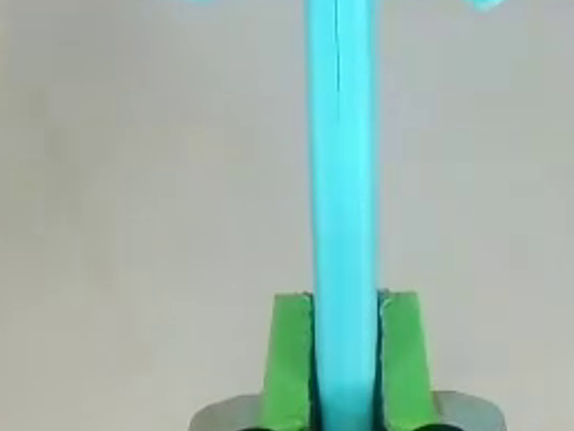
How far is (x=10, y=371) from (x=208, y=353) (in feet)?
0.327

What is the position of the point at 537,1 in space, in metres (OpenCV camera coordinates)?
(0.123, -0.105, 0.377)

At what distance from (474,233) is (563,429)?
159mm

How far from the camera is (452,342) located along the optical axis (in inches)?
17.01

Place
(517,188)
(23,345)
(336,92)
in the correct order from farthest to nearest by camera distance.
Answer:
(517,188), (23,345), (336,92)

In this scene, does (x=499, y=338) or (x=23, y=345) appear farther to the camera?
(x=499, y=338)

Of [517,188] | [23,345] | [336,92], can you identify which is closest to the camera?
[336,92]

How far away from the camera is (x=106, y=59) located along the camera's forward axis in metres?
0.342

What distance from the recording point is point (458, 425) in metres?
0.115

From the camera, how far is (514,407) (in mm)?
458

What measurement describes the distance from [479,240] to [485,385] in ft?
0.300

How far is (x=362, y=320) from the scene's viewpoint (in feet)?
0.408

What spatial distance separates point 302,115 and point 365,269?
25.3 centimetres

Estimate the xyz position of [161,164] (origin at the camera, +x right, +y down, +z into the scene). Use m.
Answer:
(-0.057, -0.023, 0.363)

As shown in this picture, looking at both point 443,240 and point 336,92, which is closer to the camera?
point 336,92

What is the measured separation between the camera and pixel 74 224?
0.364m

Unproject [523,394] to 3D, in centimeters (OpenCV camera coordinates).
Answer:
(13.7, 10.7, 45.6)

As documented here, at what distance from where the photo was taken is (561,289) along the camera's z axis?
1.435 ft

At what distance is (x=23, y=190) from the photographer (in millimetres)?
353

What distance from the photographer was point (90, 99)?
0.346 metres

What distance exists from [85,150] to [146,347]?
0.337ft

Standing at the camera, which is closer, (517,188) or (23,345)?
(23,345)
